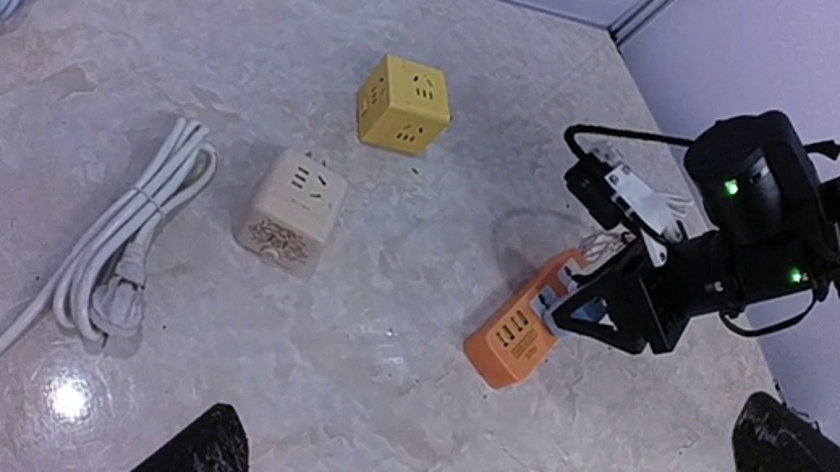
Picture this frame reflected across its horizontal center line. On which side of the orange power strip at pixel (515, 340), left or right, does the white plug at pixel (288, 225) land?
Answer:
Left.
If the left half of the photo were blacked out, could you still see the white plug at pixel (288, 225)?
Answer:
No.
